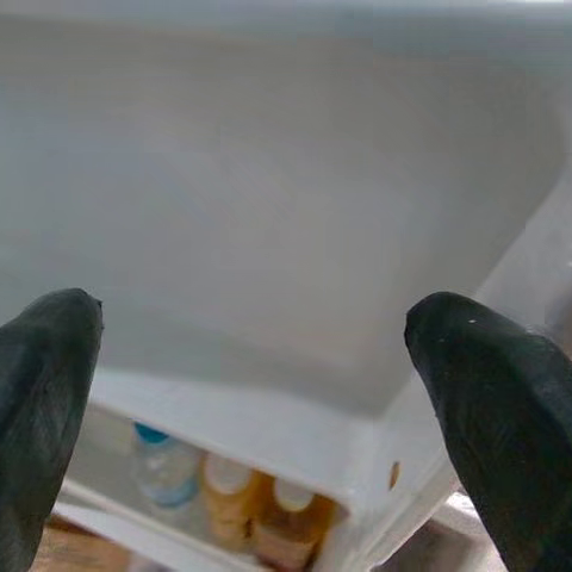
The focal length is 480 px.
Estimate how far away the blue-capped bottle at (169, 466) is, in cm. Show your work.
Physical span ≈ 5.7 cm
Opposite edges: (132, 464), (199, 469)
Span in pixels = sqrt((199 - 132)^2 + (469 - 464)^2) = 67 px
Distance = focal length * physical span / span in pixels = 480 * 5.7 / 67 = 40.8 cm
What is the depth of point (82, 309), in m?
0.09
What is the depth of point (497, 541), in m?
0.07
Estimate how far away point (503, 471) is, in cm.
6.8
